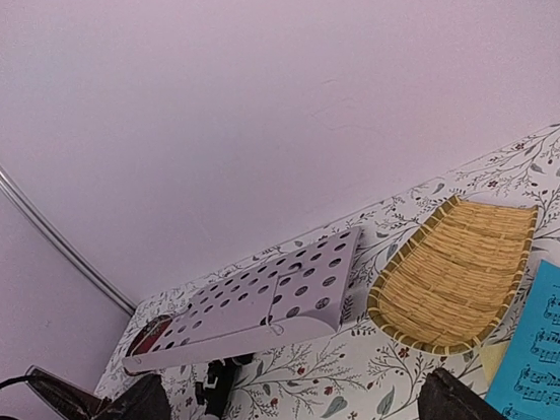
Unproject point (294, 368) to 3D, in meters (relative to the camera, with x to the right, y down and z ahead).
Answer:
(0.018, 0.203, 0.412)

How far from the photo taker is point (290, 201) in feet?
2.014

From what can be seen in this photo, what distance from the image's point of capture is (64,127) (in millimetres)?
611

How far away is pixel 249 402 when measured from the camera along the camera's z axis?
1.339ft

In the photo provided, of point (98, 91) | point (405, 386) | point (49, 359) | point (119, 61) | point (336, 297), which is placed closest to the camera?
point (405, 386)

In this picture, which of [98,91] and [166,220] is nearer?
[98,91]

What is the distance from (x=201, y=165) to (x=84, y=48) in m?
0.312

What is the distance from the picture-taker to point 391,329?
13.09 inches

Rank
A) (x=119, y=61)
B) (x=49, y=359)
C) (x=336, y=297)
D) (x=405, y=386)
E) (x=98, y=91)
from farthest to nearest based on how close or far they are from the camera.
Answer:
(x=49, y=359), (x=98, y=91), (x=119, y=61), (x=336, y=297), (x=405, y=386)

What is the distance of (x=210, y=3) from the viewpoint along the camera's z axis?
435 millimetres

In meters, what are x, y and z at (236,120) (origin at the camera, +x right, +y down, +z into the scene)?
(-0.069, -0.144, 0.540)

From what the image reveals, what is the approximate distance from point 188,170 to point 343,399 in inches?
18.21

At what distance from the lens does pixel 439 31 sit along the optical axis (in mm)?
397

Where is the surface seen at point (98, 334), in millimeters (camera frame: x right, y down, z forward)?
(-499, 338, 819)

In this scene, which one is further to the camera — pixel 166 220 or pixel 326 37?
pixel 166 220

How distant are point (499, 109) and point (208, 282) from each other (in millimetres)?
659

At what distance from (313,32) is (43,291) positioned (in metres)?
0.852

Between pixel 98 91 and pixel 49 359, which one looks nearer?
pixel 98 91

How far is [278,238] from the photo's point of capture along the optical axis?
0.673 meters

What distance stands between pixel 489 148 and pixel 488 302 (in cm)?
29.3

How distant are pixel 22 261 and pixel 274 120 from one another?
729 millimetres

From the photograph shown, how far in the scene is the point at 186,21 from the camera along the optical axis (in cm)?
45.6

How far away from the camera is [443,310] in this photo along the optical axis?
0.334 m
